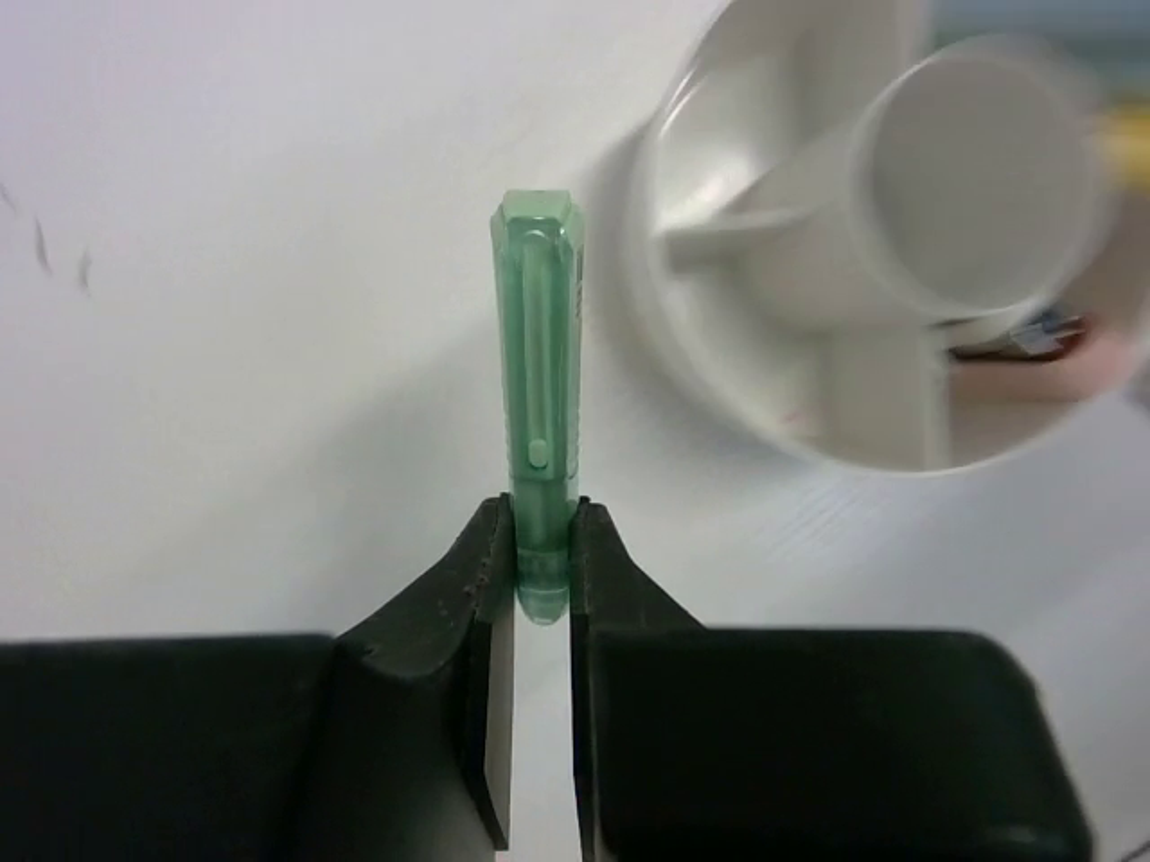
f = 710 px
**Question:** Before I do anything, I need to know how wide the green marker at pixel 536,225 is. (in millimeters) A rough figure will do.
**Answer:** 14

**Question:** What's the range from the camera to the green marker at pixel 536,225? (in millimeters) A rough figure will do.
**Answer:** 112

